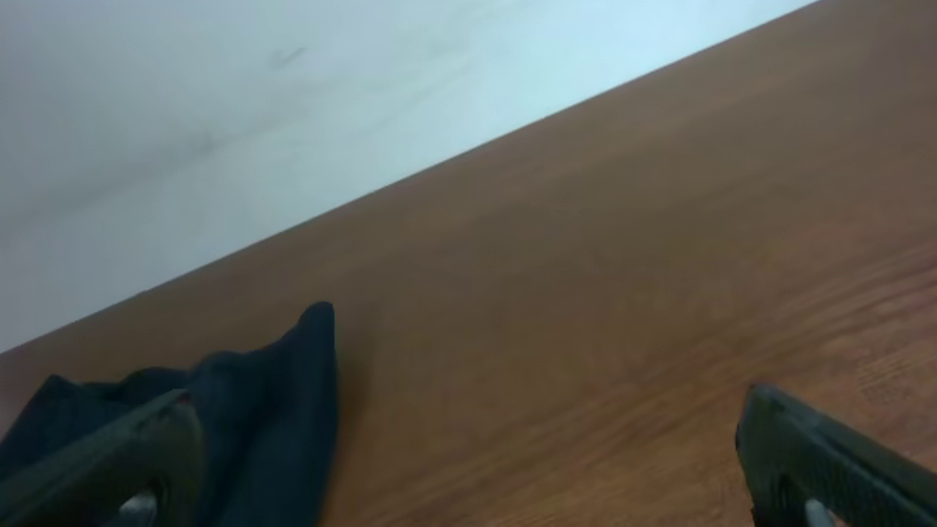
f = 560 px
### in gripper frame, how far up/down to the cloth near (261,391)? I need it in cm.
down: 17.3 centimeters

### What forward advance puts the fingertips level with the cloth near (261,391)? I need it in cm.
19.0 centimeters

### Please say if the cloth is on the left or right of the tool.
left

